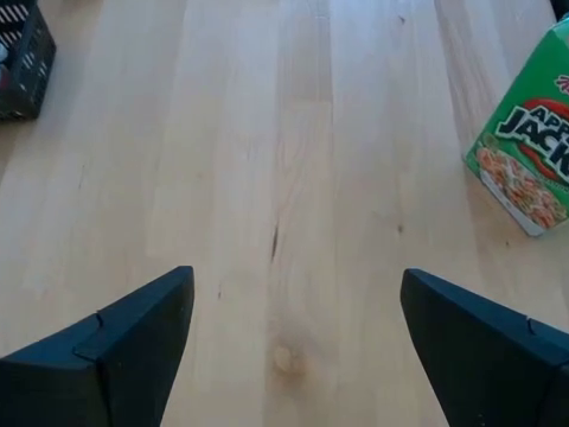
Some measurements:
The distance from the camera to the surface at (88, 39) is 373mm.
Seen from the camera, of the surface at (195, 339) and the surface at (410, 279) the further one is the surface at (195, 339).
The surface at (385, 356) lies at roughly 244mm from the camera.
